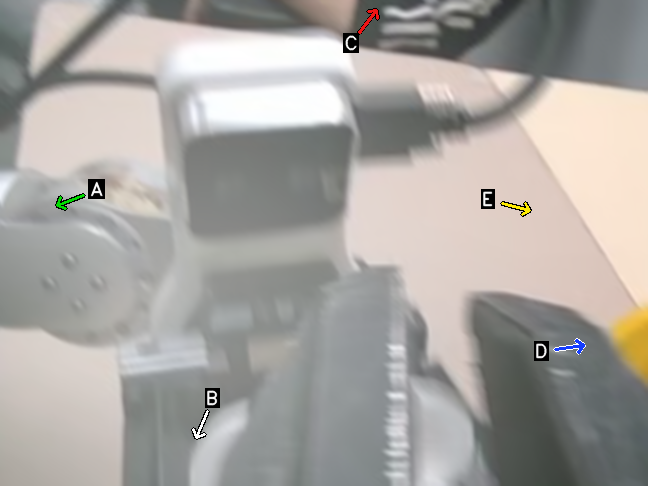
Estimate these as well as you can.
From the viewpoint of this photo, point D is 78 millimeters away.
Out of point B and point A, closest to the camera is point B.
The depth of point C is 989 millimeters.
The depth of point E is 641 millimeters.
